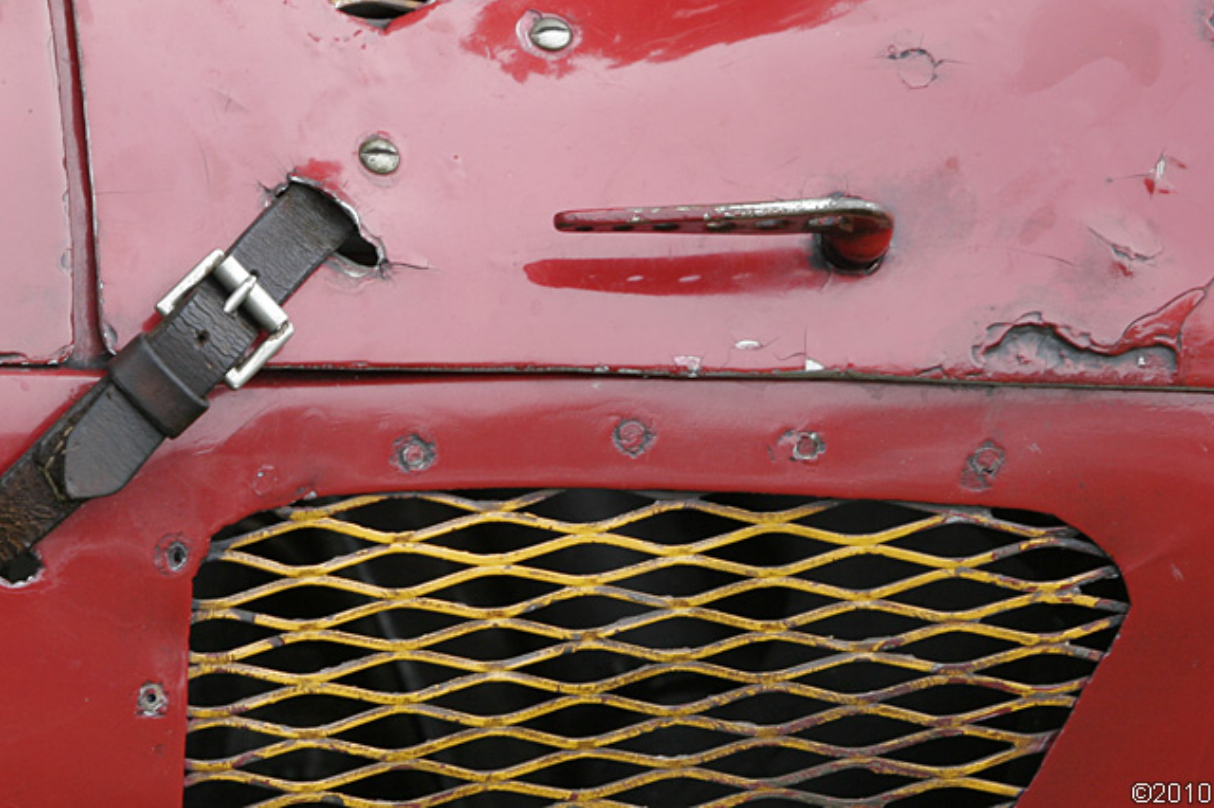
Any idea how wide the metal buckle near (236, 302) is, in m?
0.038 m
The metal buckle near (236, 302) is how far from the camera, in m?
The depth is 0.668 m.
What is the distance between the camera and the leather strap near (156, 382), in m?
I'd estimate 0.660 m.
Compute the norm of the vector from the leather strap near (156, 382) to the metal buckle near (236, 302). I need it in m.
It's about 0.035 m.
